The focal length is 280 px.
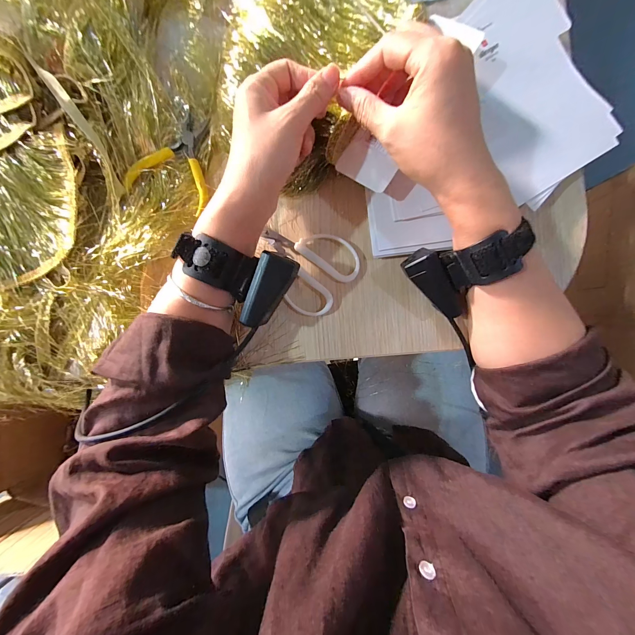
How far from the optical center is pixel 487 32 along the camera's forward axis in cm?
28.5

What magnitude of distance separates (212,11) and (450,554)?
1.829 feet

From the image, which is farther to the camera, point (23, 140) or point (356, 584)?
point (23, 140)

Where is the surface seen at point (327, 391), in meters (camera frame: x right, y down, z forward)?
(0.018, 0.134, 0.511)

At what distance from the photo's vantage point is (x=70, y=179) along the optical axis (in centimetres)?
28.0

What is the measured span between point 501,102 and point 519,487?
1.208 feet

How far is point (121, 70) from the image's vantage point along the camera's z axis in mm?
282

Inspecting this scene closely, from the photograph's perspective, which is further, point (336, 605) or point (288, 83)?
point (288, 83)

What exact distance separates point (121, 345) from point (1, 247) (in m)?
0.191

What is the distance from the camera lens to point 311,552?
0.217 m

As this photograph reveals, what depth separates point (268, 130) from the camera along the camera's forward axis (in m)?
0.214

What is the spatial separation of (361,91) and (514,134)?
17.4cm

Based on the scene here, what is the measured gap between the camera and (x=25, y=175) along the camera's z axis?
0.282 m

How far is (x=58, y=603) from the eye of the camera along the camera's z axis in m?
0.153

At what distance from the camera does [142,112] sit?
11.38 inches

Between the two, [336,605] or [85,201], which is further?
[85,201]

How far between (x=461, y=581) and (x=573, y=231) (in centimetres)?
34.2

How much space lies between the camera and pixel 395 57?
0.659 ft

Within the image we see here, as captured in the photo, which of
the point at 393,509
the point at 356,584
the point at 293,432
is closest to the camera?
the point at 356,584

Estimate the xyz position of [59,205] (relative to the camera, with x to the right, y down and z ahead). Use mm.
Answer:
(-264, -115, 287)

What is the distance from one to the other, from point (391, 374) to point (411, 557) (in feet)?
0.924

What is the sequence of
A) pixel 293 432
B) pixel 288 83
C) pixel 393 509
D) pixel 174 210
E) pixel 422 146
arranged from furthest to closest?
pixel 293 432 → pixel 174 210 → pixel 393 509 → pixel 288 83 → pixel 422 146

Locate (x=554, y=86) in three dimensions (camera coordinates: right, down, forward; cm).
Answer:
(23.6, -23.0, 28.0)
